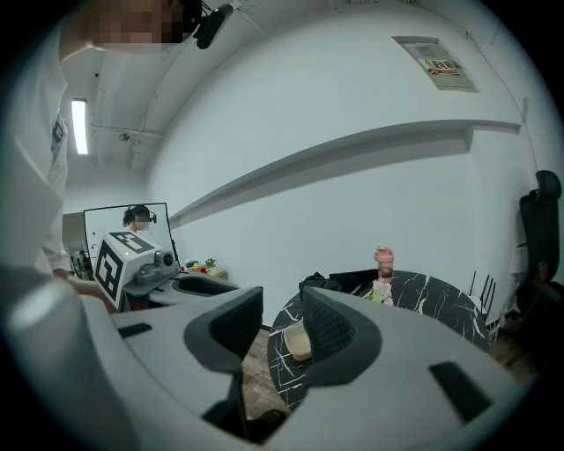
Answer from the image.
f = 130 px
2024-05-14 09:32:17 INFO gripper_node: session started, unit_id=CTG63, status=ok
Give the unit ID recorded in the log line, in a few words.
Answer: CTG63
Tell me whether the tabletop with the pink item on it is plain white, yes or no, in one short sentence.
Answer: No, the tabletop is black with white vein-like lines.
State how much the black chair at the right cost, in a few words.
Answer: Can't tell from the photo.
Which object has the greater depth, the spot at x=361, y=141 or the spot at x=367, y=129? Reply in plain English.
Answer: In this photo, of the spot at x=361, y=141 and the spot at x=367, y=129, the more distant one is the spot at x=361, y=141.
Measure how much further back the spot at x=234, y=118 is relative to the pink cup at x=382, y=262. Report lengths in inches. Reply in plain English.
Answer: The camera's distance to the spot at x=234, y=118 is greater than its distance to the pink cup at x=382, y=262 by 13.4 inches.
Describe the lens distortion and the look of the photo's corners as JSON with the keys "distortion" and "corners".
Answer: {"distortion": "strong fisheye", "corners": "dark"}
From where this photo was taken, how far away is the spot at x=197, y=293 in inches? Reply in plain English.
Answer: From the lens, the spot at x=197, y=293 is about 4.8 inches away.
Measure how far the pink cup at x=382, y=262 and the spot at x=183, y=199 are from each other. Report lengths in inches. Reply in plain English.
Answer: The straight-line distance between the pink cup at x=382, y=262 and the spot at x=183, y=199 is 74.7 inches.
